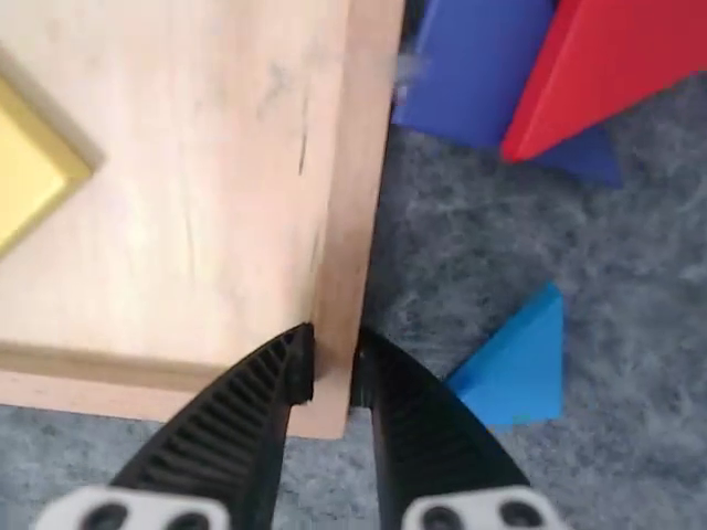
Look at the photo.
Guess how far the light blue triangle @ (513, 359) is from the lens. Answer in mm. 118 mm
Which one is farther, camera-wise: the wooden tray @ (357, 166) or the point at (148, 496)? The wooden tray @ (357, 166)
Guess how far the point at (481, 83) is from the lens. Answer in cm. 9.9 cm
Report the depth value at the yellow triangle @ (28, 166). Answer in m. 0.112 m
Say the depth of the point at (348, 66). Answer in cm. 10.2 cm
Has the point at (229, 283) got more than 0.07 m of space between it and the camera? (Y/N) Y
